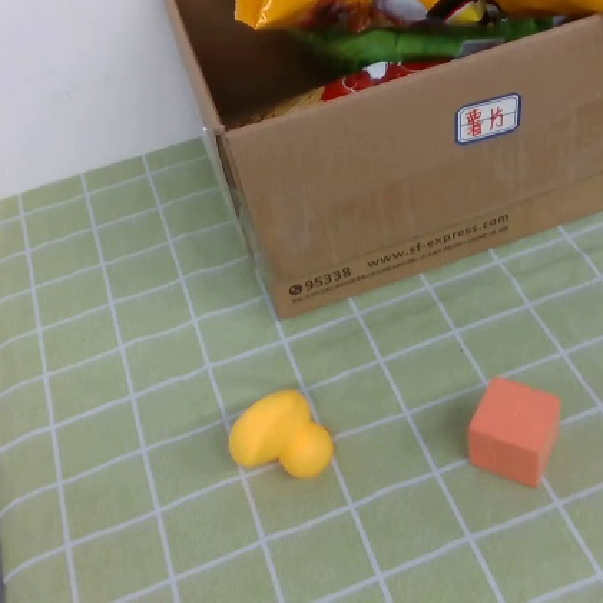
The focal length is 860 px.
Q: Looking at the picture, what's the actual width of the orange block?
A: about 4.1 cm
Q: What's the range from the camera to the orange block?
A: about 44.1 cm
